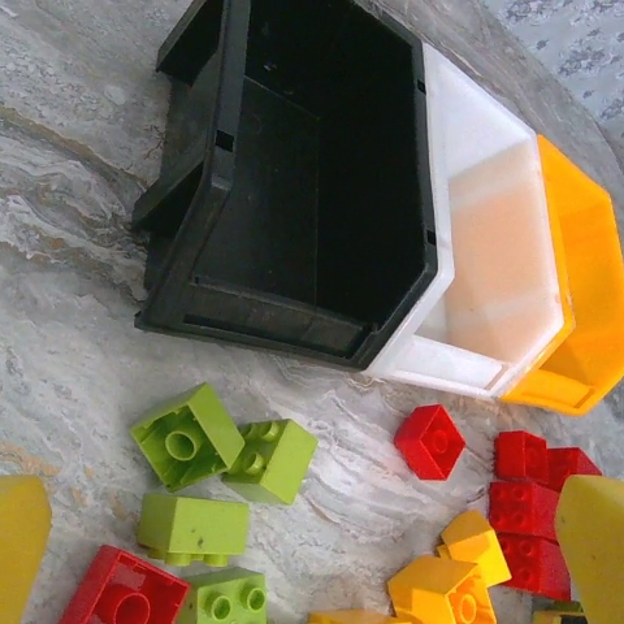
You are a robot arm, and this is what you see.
The fingertips would draw even with the orange-yellow bin at (x=572, y=376) after a forward move of 27.5 centimetres.
The alignment correction needed for the yellow brick at (x=472, y=542) in the gripper frame is 10.1 centimetres right and 17.6 centimetres down.
The green lego at (x=189, y=438) lies to the gripper's left.
The axial distance from the jaws to the black bin at (x=284, y=220) is 21.6 centimetres.
The axial distance from the jaws to the green lego at (x=189, y=438) is 9.5 centimetres.
